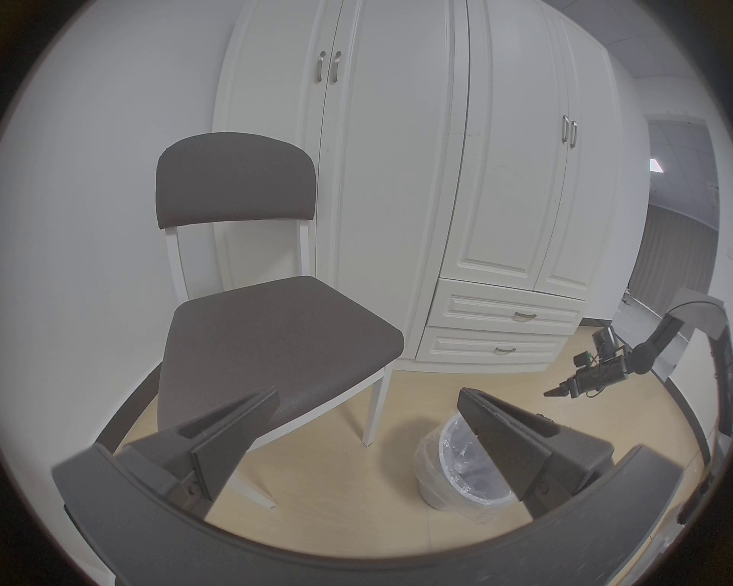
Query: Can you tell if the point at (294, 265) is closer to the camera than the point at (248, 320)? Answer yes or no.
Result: No.
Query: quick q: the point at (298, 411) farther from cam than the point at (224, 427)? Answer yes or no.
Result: Yes.
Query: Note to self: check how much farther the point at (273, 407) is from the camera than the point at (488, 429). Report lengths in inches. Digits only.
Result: 1.0
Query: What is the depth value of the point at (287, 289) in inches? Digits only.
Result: 18.0
